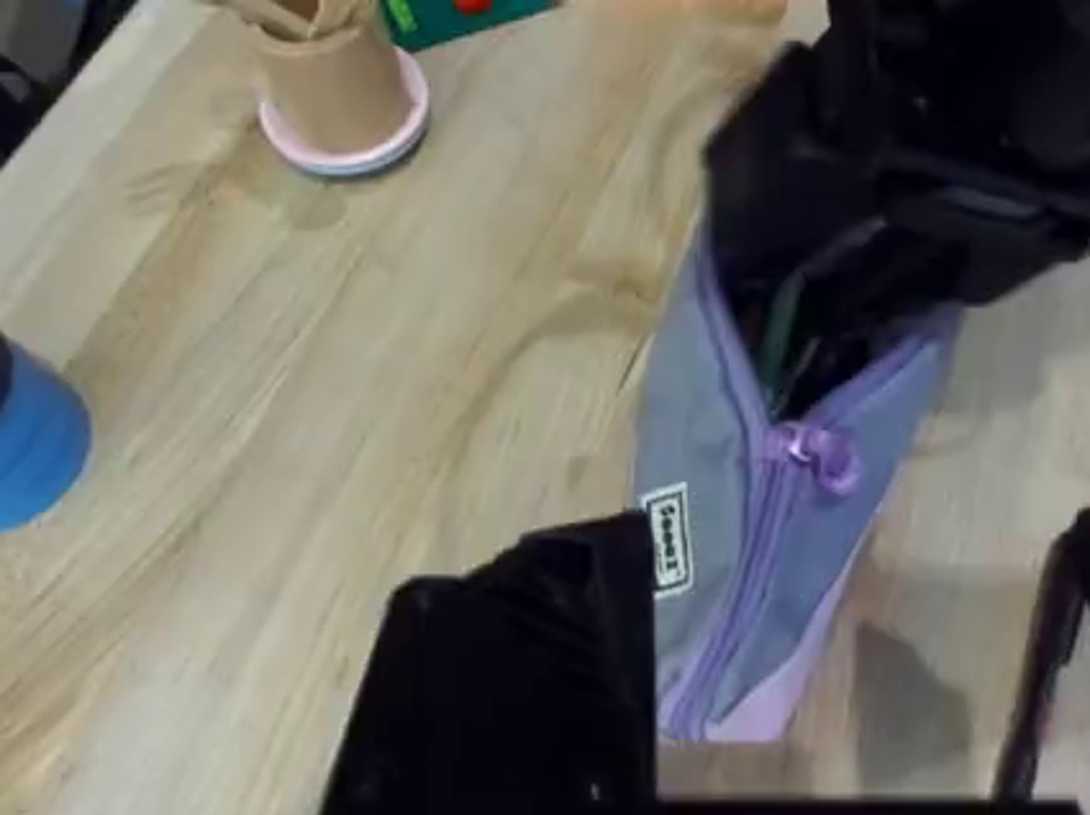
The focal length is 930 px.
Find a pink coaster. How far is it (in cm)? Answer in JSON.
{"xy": [329, 165], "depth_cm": 43.5}
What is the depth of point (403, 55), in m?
0.450
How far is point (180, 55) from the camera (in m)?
0.475
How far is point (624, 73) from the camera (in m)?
0.480
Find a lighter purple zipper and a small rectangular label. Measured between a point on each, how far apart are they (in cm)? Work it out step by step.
Lighter purple zipper: pixel (773, 490), depth ≈ 29.9 cm
Small rectangular label: pixel (675, 536), depth ≈ 33.2 cm
Gap in the image plane ≈ 3.5 cm
Depth gap = 33.2 − 29.9 = 3.3 cm
Straight-line distance = √(gap in the image plane² + depth gap²) = √(3.5² + 3.3²) = 4.8 cm
